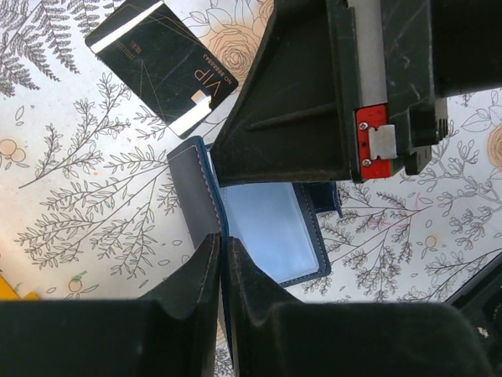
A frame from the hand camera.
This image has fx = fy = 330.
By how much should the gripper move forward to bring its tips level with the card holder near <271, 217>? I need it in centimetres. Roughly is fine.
5 cm.
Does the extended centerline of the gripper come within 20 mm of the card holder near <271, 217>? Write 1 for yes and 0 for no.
0
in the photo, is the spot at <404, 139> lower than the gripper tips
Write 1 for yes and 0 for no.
0.
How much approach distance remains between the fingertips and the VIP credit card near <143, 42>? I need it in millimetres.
128 mm.
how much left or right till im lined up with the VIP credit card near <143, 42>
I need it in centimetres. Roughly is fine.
5 cm left.
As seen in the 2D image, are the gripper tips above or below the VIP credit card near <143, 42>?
Below.
